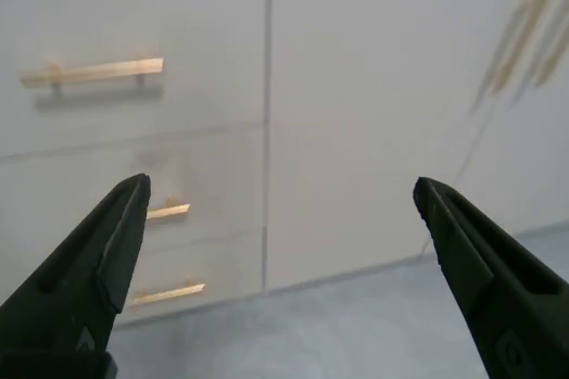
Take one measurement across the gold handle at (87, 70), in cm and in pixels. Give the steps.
Real size ≈ 16.7 cm
Edge pixels: (20, 78), (162, 62)
Apparent size = √((162 - 20)² + (78 - 62)²) = 143 px
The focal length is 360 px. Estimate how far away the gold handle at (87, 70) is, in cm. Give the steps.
Distance from the camera = focal length · real size / apparent size = 360 · 16.7 / 143 = 42.0 cm
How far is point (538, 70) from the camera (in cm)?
64.3
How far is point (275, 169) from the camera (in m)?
0.626
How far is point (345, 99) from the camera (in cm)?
57.9
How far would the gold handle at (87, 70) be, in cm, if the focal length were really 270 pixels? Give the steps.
Distance from the camera = focal length · real size / apparent size = 270 · 16.7 / 143 = 31.5 cm
